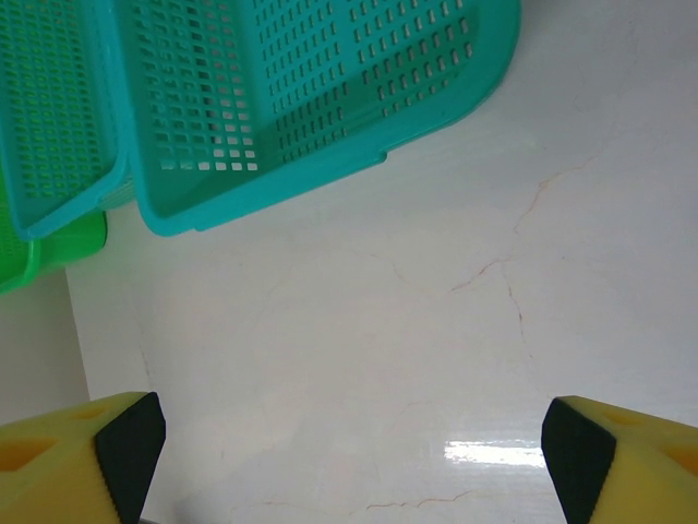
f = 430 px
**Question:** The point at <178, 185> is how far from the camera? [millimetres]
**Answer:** Roughly 306 mm.

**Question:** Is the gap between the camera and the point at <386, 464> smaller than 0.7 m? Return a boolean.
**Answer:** True

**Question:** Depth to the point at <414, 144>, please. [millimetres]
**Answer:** Roughly 280 mm.

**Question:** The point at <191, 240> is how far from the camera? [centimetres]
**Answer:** Roughly 44.5 cm.

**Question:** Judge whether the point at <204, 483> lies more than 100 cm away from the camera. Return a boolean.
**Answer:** False

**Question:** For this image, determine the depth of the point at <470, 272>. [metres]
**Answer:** Roughly 0.265 m.

